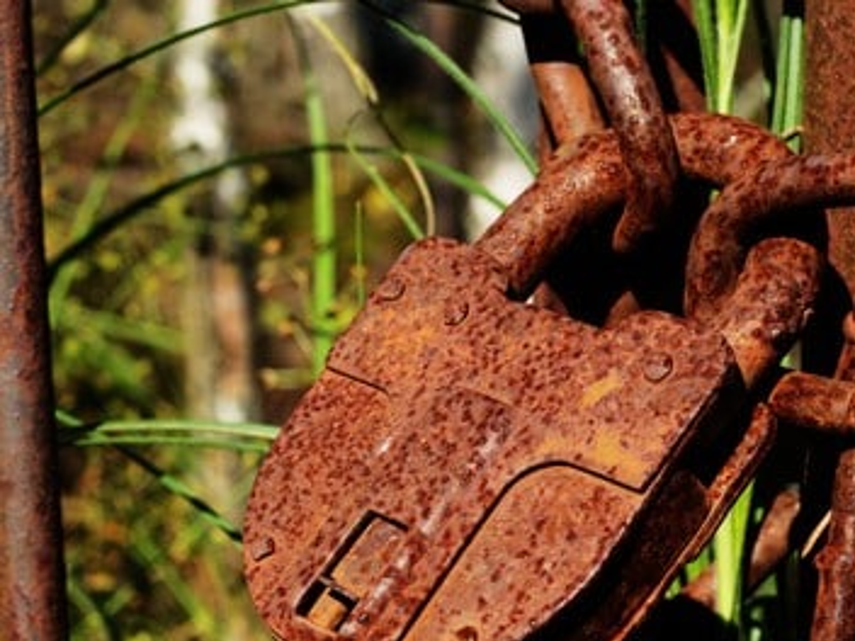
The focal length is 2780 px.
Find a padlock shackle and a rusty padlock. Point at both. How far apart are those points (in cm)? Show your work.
Padlock shackle: pixel (608, 188), depth ≈ 46.5 cm
Rusty padlock: pixel (504, 472), depth ≈ 43.1 cm
Difference in the image plane ≈ 4.9 cm
Depth difference = 46.5 - 43.1 = 3.4 cm
Straight-line distance = √(difference in the image plane² + depth difference²) = √(4.9² + 3.4²) = 6.0 cm
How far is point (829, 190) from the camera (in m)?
0.427
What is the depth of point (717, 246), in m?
0.445
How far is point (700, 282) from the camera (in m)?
0.448
